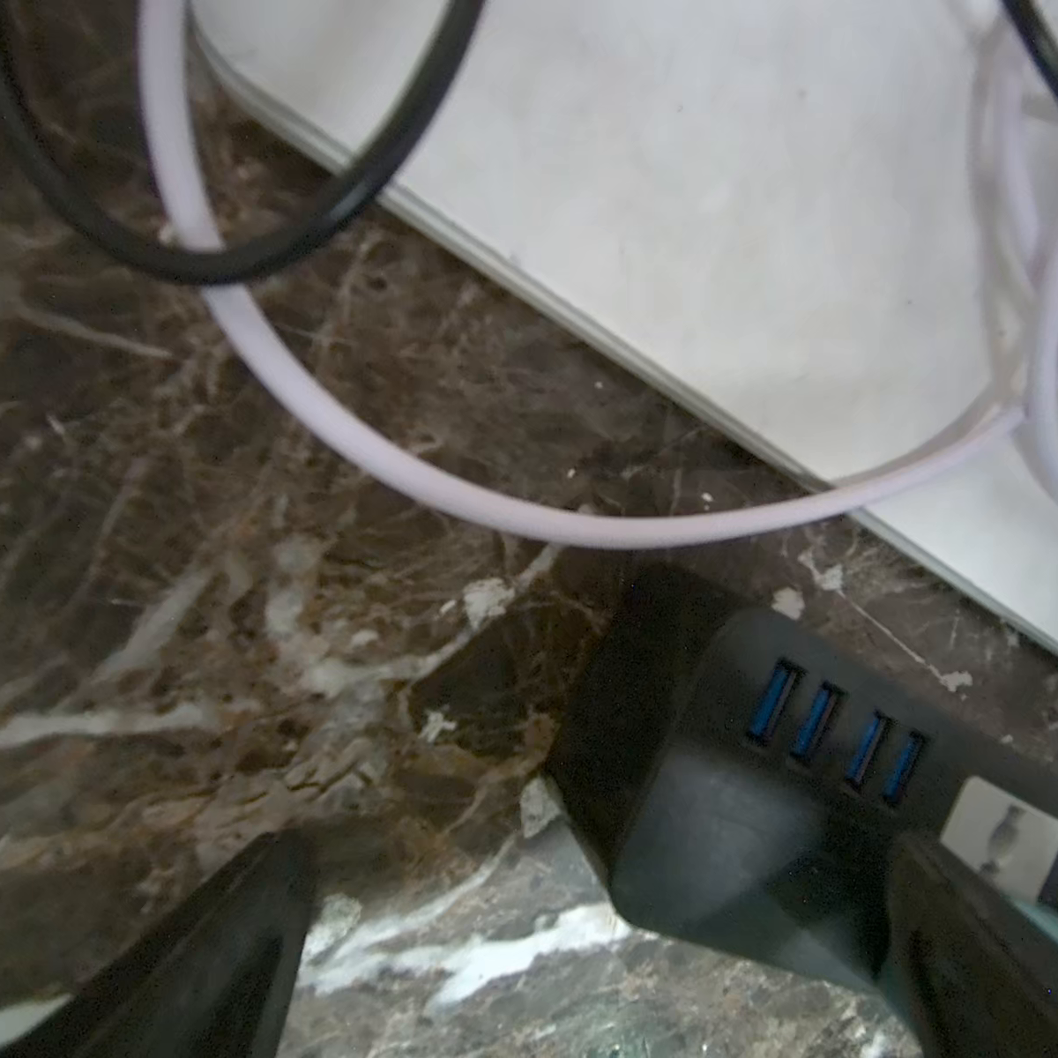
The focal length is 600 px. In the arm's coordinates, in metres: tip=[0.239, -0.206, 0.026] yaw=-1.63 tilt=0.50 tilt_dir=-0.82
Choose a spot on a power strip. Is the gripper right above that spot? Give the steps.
Power strip: at (748, 762)
Spot straight below the gripper: (591, 864)
Error right in the image ≈ 0.019 m
Error up in the image ≈ 0.018 m
Image right, in the arm's axes = (cos(yaw), sin(yaw)) = (cos(-1.63), sin(-1.63)) = (-0.059, -0.998)
Image up, in the arm's axes = (-sin(yaw), cos(yaw)) = (0.998, -0.059)
Move = error right · image right + error up · image up = 0.019 · (-0.059, -0.998) + 0.018 · (0.998, -0.059) = (0.017, -0.020) m
Goal = tip + move = (0.239, -0.206) + (0.017, -0.020) = (0.256, -0.226) m
Length of the move = √(0.017² + (-0.020)²) = 0.026 m
Lined up (within 0.02 m)? 0.026 ≥ 0.02, so no
